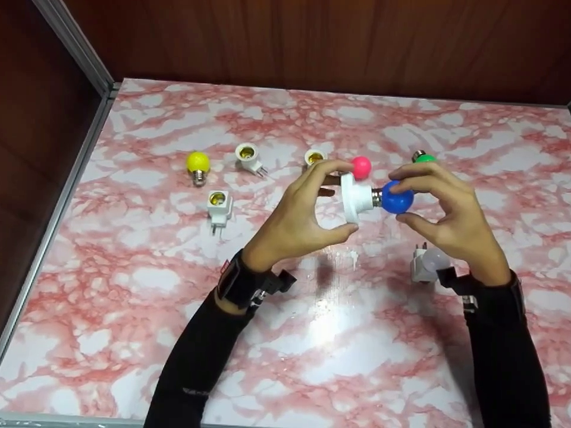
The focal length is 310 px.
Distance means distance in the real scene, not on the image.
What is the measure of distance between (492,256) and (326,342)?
0.292 meters

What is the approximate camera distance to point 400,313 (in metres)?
0.537

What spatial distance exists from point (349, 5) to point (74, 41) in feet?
1.931

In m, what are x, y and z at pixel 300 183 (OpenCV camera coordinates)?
(0.019, -0.038, 0.391)

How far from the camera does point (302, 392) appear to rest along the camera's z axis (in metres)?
0.490

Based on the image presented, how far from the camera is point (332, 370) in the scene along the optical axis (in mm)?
502

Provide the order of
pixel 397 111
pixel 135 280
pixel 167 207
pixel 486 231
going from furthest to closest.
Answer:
pixel 397 111
pixel 167 207
pixel 135 280
pixel 486 231

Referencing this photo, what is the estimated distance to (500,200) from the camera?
625mm

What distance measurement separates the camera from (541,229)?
595 millimetres

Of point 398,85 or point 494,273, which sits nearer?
point 494,273

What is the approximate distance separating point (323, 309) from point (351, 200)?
238 mm

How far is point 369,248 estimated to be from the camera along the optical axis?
58.9cm

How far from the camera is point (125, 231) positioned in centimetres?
61.9

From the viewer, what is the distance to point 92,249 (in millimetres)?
604

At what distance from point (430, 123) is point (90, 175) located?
75.5 cm

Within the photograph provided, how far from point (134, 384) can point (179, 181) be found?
0.371 metres

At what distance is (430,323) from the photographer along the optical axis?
527 millimetres

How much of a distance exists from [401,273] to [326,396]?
0.801 ft

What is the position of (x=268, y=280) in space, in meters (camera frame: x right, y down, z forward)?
(-0.022, 0.087, 0.409)

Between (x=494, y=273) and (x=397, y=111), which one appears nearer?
(x=494, y=273)

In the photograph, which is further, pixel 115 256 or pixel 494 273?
pixel 115 256

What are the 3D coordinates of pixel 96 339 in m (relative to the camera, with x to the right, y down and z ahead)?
(-0.311, 0.207, 0.535)

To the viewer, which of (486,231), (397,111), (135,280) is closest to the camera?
(486,231)
